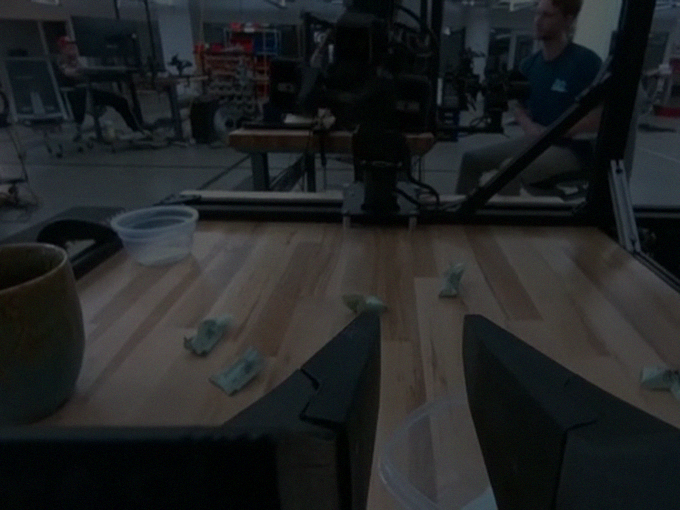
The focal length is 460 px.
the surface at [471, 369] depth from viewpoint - 9.4 cm.
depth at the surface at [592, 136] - 70.0 cm.
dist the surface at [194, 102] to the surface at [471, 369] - 505.3 cm.
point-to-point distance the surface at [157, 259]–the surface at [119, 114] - 483.8 cm.
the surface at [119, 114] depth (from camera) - 481.3 cm.
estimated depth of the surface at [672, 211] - 68.8 cm.
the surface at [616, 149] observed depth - 65.7 cm.
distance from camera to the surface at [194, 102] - 469.0 cm.
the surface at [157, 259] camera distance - 61.8 cm.
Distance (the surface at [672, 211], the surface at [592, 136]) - 17.8 cm.
